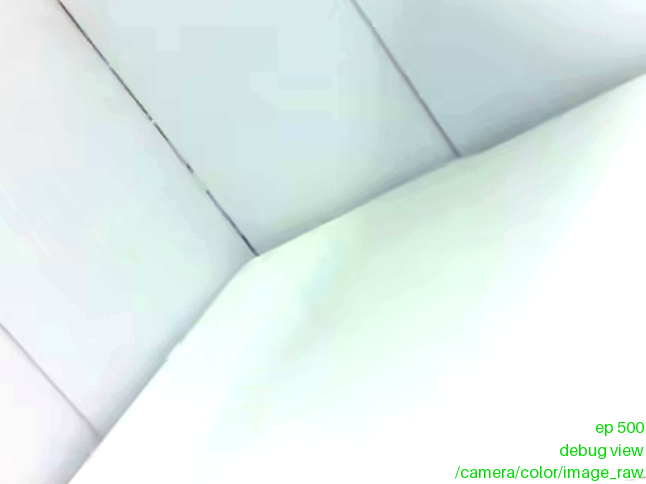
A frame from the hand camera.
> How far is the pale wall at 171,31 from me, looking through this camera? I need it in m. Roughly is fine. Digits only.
1.16
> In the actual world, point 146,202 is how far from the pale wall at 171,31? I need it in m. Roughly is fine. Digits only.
0.23
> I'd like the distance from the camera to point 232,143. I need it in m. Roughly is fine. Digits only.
1.23
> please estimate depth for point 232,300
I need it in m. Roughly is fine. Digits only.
1.20
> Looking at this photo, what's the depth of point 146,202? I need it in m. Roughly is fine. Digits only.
1.23
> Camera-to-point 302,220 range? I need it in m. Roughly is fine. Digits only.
1.26
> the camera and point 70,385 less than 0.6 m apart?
Nope.
